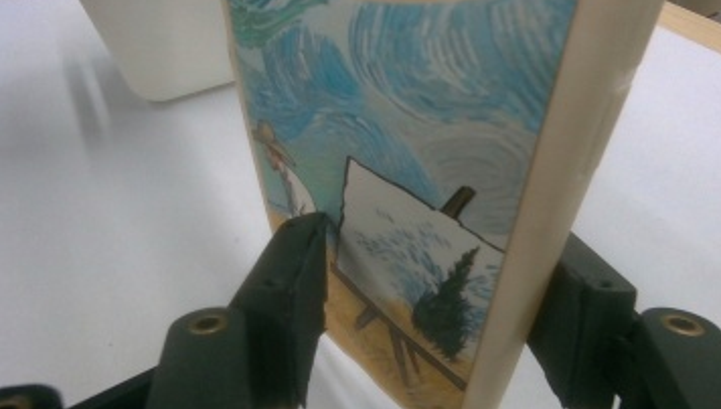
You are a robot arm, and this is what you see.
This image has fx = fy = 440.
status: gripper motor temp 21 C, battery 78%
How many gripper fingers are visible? Two black gripper fingers are visible, one on each side of the object.
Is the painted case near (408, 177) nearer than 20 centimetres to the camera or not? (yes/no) Yes.
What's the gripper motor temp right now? The gripper motor temp is 21 C.
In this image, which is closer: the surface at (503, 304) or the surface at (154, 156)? The surface at (503, 304).
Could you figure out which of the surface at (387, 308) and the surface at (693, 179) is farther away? The surface at (693, 179).
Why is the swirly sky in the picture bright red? It isn't red, it's blue.
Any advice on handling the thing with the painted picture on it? Grip it gently but firmly by its sides and avoid scraping the fingers across the printed artwork.
